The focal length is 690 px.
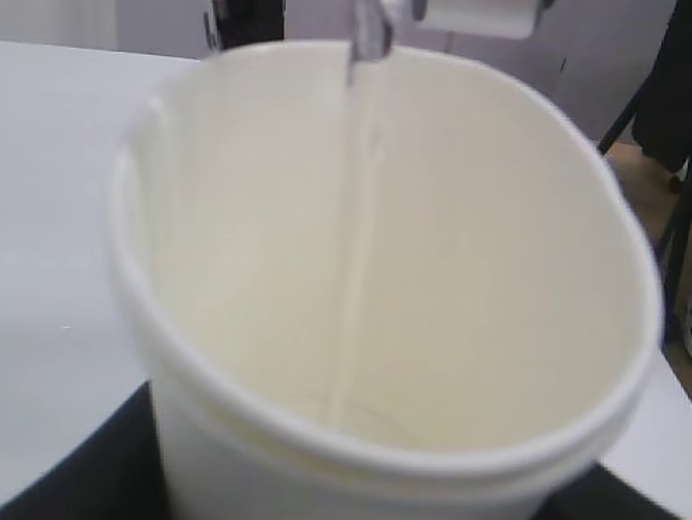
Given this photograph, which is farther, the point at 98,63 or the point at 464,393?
the point at 98,63

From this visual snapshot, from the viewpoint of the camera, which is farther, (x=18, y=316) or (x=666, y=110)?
(x=666, y=110)

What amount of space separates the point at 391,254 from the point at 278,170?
2.6 cm

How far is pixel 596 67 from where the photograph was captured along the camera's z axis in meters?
1.839

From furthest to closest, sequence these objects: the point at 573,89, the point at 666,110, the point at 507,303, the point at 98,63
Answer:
the point at 573,89 → the point at 666,110 → the point at 98,63 → the point at 507,303

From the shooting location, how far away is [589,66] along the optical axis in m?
1.834

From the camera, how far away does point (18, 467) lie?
0.823ft

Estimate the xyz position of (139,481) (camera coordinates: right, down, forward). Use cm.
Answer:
(-2.8, 3.0, 9.2)

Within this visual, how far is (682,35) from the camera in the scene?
1419 millimetres

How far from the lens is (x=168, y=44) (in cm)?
158.3

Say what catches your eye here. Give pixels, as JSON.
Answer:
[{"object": "paper cup", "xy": [397, 358]}]

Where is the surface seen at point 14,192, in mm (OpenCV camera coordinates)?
(-187, -38, 382)

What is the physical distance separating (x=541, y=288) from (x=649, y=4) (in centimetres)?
190.7

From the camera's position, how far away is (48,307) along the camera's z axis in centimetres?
31.6

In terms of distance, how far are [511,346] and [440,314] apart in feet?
0.057

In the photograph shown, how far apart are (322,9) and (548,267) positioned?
1627 millimetres

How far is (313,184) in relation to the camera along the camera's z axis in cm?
11.7

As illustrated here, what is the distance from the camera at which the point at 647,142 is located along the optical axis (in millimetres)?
1579
